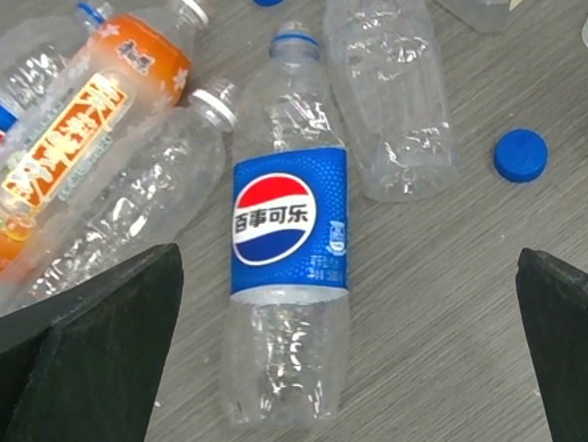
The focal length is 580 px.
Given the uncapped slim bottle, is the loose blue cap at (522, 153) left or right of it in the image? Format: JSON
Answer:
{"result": "right"}
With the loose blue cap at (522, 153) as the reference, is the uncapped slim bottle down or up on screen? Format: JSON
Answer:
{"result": "up"}
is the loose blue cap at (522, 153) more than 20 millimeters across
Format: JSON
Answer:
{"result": true}
